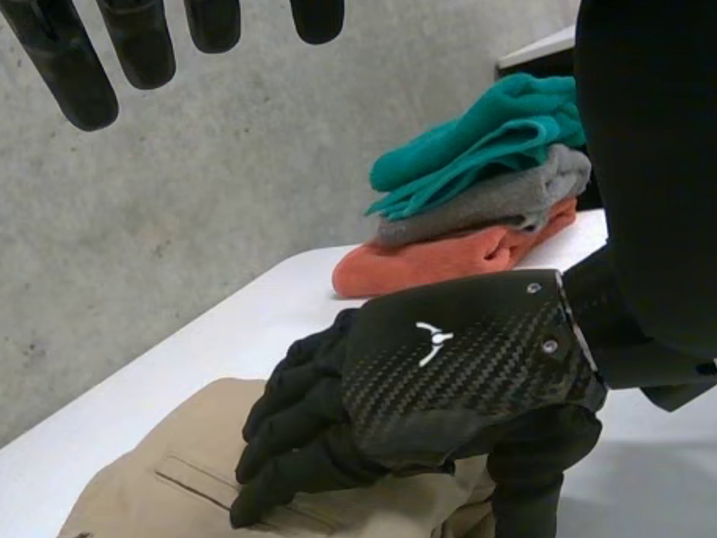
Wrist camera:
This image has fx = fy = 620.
[INFO] pixel [142, 288] depth estimate: 77.8 cm
[INFO] pixel [562, 24] distance from lens: 218.3 cm
[INFO] pixel [423, 217] camera range: 63.4 cm
